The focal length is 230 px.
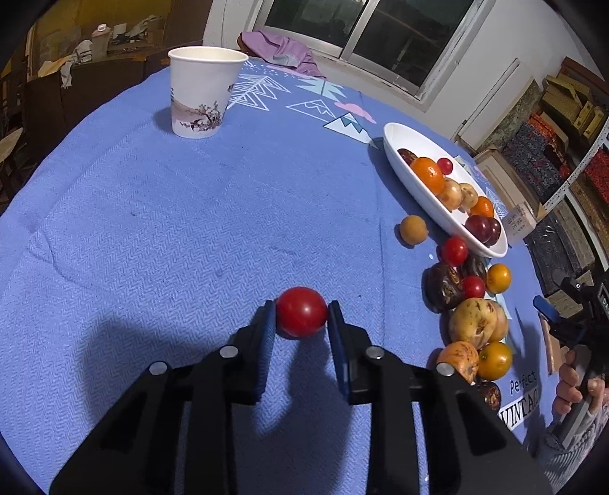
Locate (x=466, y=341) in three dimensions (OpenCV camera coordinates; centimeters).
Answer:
(13.0, 7.1, 14.1)

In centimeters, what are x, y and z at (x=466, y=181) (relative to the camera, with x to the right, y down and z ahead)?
(31.1, -13.1, 34.7)

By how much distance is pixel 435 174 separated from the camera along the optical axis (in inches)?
8.56

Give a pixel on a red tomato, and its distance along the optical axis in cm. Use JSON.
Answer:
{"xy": [302, 311], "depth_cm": 11.1}

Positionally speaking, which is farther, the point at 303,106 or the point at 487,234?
the point at 303,106

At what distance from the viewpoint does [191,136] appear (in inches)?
7.37

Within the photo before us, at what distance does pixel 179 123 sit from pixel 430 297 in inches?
10.71

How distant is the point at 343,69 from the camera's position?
1014 millimetres

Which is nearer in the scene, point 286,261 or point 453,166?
point 286,261

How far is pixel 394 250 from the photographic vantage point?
0.634 ft

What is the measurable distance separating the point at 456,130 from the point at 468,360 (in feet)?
5.456

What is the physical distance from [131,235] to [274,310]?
0.100 m

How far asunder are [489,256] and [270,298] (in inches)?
10.07

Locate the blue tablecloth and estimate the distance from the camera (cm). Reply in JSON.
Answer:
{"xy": [190, 229], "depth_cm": 13.7}

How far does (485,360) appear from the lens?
14.0 centimetres

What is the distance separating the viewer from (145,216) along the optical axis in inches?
5.06

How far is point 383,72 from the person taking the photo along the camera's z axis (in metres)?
1.054

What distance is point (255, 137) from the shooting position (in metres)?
0.220
